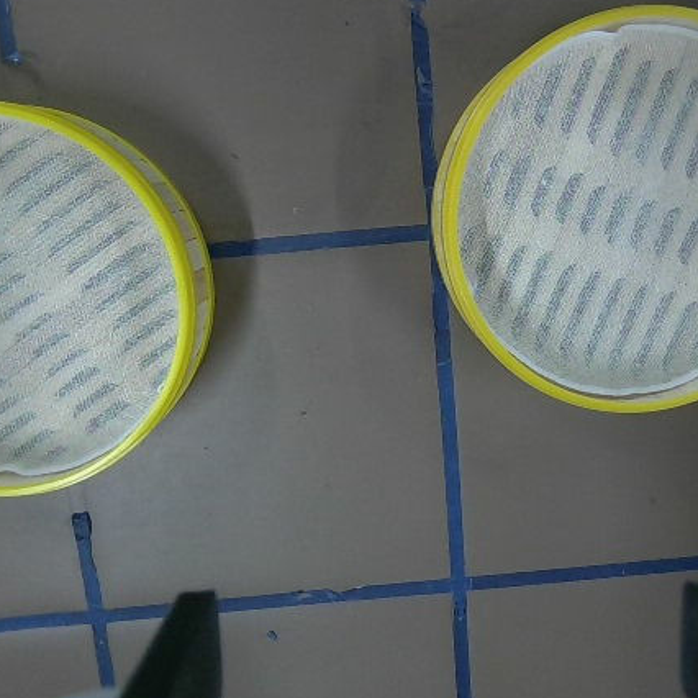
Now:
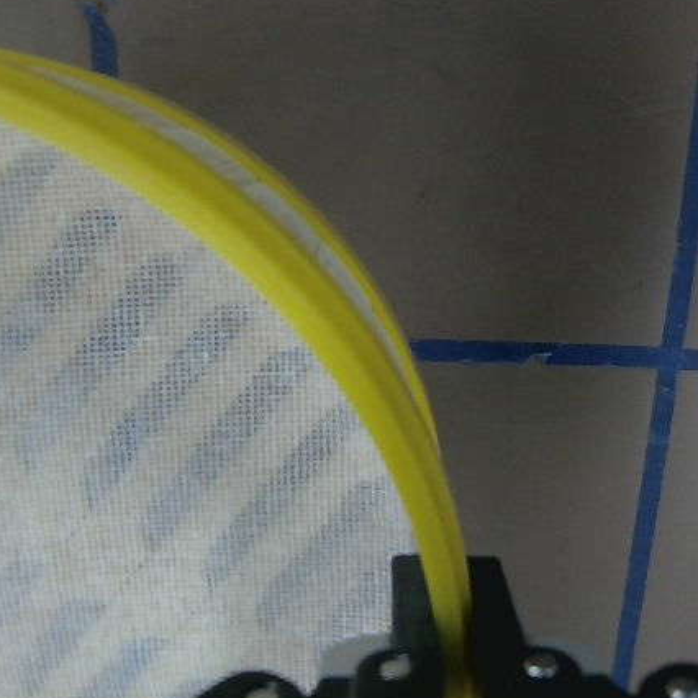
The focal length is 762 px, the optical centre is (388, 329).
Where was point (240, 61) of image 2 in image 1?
[506, 30]
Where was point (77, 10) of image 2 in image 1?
[402, 12]
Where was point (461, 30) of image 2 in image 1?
out of view
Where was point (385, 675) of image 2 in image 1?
on the gripper
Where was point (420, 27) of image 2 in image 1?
out of view
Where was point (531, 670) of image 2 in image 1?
on the gripper
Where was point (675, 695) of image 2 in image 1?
on the gripper
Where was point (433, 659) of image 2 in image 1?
on the gripper
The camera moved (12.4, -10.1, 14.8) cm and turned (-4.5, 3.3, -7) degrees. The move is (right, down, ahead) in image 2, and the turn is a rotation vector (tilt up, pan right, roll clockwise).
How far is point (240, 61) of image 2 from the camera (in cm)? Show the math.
Match in image 1: (506, 30)
Lens distortion: small
Without the rotation = (506, 30) rotated by (4.5, -3.3, 7) degrees = (505, -24)
Disparity in x = 505 - 240 = 265 px
Pixels from centre = 505 - 388 = 117 px
Depth = (focal length · move right - pixels from centre · move ahead) / disparity = (762 · 12.4 - 117 · 14.8) / 265 = (9448.8 - 1731.6) / 265 = 7717.2 / 265 = 29.1 cm
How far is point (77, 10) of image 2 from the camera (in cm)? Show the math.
Match in image 1: (402, 12)
Lens distortion: small
Without the rotation = (402, 12) rotated by (4.5, -3.3, 7) degrees = (402, -59)
Disparity in x = 402 - 77 = 325 px
Pixels from centre = 402 - 388 = 14 px
Depth = (focal length · move right - pixels from centre · move ahead) / disparity = (762 · 12.4 - 14 · 14.8) / 325 = (9448.8 - 207.2) / 325 = 9241.6 / 325 = 28.4 cm
